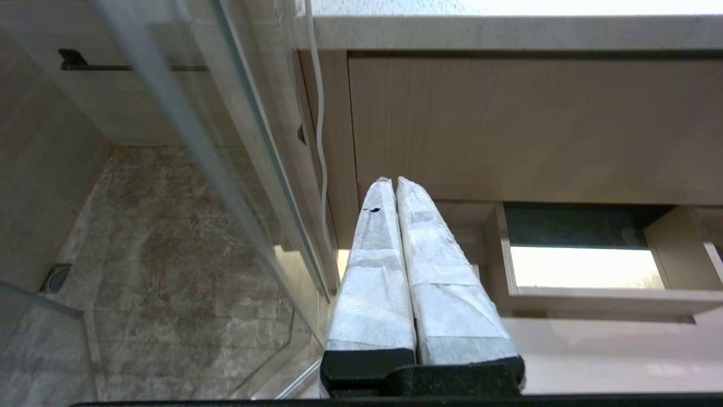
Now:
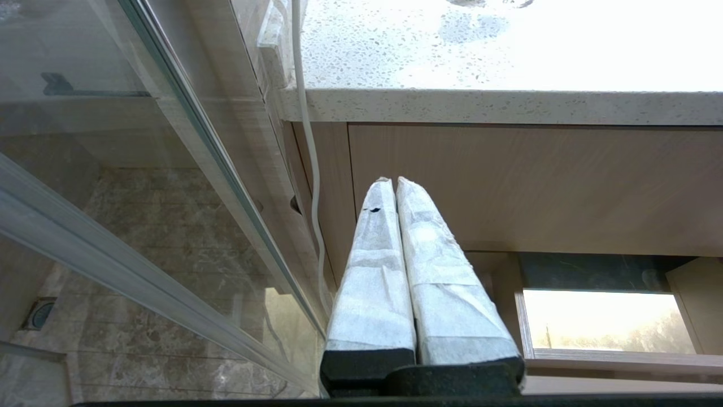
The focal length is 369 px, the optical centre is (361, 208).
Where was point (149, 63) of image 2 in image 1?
out of view
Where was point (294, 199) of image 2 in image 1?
[300, 128]
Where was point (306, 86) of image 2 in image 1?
[313, 13]
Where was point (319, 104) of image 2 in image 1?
[324, 31]
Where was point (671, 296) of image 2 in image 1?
[648, 251]
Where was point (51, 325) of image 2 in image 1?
[67, 288]
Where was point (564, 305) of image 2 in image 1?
[549, 259]
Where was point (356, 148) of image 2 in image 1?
[355, 84]
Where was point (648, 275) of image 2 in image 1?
[627, 233]
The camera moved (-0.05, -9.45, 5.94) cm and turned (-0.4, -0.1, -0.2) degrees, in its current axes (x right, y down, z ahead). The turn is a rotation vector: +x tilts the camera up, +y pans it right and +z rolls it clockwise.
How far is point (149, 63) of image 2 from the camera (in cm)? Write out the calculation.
In image 1: out of view, so can't triangulate
Depth by eye ≈ 20.9 cm
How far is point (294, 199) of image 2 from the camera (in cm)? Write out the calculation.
In image 1: (300, 128)
Lens distortion: small
With the camera's turn undone = (300, 128) rotated by (0.4, 0.1, 0.2) degrees = (301, 125)
Parallax in y = 125 - 199 = -74 px
Pixels from centre = 125 - 208 = -83 px
Depth = (focal length * move down - pixels from centre * move ahead) / parallax = (369 * (-9.45) - (-83) * 5.94) / (-74) = (-3487.05 - (-493.02)) / (-74) = -2994.03 / (-74) = 40.5 cm
